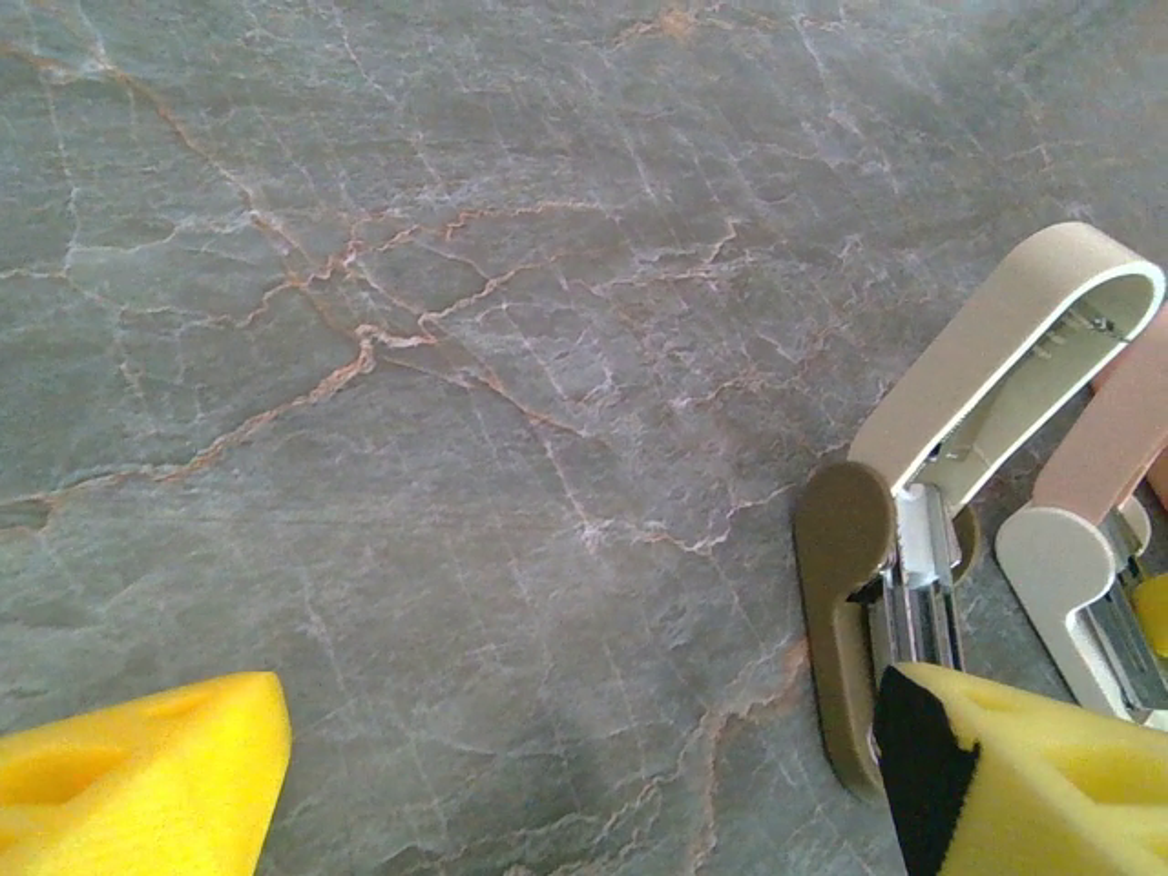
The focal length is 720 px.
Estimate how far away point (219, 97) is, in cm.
13.3
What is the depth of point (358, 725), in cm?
10.5
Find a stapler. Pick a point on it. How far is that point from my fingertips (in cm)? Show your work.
Where the fingertips would meet: pixel (584, 705), depth ≈ 9.4 cm
Stapler: pixel (886, 524), depth ≈ 13.7 cm
Ahead = object depth − fingertip depth = 13.7 − 9.4 = 4.3 cm
Right of the fingertips ≈ 5.8 cm
Down from the fingertips ≈ -1.8 cm
Straight-line distance = √(ahead² + right² + down²) = √(4.3² + 5.8² + (-1.8)²) = 7.4 cm
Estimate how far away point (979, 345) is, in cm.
12.6
